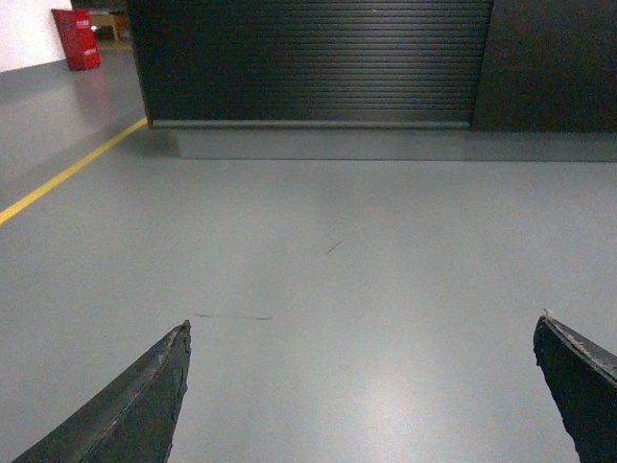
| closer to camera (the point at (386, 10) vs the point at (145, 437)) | The point at (145, 437) |
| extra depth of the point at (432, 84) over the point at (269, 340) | 2.2 ft |
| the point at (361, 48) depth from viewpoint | 5.0 ft |
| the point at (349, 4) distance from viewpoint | 4.8 ft |
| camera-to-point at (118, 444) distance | 0.2 ft |
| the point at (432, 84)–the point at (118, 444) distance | 5.5 ft |
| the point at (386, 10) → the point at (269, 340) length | 3.9 ft |
